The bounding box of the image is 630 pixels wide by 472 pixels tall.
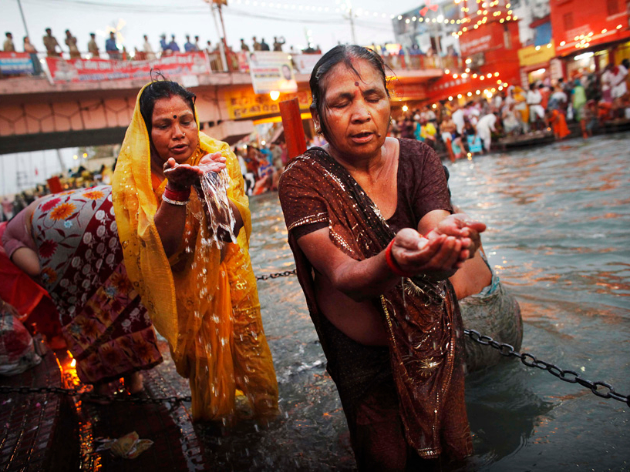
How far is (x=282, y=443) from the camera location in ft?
8.81

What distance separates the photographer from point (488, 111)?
835 inches

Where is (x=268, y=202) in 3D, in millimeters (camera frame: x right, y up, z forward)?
(-1623, 1161, 16229)

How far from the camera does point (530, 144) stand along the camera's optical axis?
17303mm

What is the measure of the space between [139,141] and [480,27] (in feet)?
121

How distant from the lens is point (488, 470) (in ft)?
7.14

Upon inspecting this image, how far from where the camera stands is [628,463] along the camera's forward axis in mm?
2043

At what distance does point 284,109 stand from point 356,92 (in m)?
2.25

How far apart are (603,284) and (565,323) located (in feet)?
2.75

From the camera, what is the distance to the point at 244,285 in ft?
9.42

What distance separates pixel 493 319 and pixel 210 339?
5.80 feet

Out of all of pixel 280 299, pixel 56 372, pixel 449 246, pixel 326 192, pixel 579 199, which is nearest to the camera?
pixel 449 246

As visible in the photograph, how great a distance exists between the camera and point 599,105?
16.0 m

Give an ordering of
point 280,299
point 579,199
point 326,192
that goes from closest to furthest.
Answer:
point 326,192, point 280,299, point 579,199

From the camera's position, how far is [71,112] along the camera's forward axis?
19.8 meters

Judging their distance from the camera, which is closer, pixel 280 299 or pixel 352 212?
pixel 352 212

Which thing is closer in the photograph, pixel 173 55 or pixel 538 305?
pixel 538 305

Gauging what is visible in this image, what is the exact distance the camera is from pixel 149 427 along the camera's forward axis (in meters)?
3.00

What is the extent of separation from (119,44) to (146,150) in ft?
67.6

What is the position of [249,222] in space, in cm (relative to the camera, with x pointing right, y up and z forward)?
(-39, 8, 275)

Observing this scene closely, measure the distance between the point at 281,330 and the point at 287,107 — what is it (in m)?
2.05

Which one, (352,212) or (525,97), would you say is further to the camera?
(525,97)

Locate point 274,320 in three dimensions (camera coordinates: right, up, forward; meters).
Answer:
(-0.42, -0.86, 4.71)
